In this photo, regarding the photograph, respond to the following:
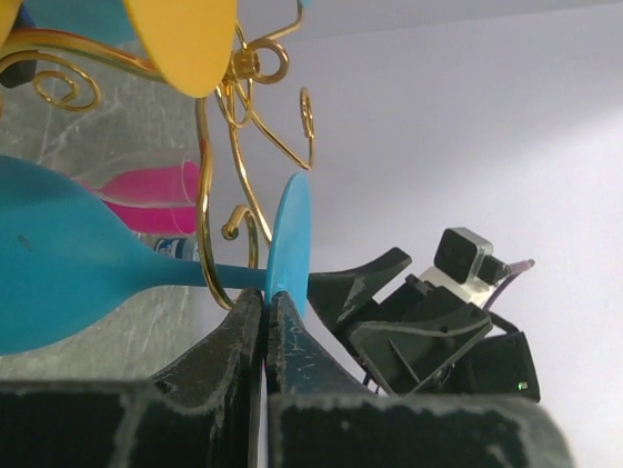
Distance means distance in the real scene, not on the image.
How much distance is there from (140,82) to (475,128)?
58.4 cm

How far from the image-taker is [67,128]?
56.8 cm

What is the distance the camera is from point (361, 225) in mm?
913

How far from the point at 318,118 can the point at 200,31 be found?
818 millimetres

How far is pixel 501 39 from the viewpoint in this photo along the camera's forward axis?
87.3 centimetres

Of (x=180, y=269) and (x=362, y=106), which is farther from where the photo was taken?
(x=362, y=106)

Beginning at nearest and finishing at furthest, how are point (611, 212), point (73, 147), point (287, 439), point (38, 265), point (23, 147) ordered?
point (287, 439) → point (38, 265) → point (23, 147) → point (73, 147) → point (611, 212)

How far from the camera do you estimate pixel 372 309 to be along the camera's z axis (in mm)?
424

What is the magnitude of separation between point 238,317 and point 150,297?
0.69m

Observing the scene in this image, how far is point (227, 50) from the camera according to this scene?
0.15 m

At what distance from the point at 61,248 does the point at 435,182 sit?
0.81m

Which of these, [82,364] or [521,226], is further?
[521,226]

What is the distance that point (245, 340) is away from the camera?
96mm

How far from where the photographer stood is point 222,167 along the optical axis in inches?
37.93

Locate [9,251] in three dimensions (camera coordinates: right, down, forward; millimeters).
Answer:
(-96, 6, 147)

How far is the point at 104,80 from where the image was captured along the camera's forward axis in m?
0.65

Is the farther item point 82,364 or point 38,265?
point 82,364

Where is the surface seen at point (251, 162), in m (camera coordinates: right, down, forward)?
(-0.121, -0.142, 0.955)

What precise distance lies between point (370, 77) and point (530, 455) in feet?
3.09

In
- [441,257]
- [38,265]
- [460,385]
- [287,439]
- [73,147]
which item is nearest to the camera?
[287,439]

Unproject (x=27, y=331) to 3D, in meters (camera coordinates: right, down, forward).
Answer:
(-0.095, 0.033, 0.155)

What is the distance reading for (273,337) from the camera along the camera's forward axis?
0.10m

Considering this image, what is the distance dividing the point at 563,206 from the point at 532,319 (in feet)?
0.67
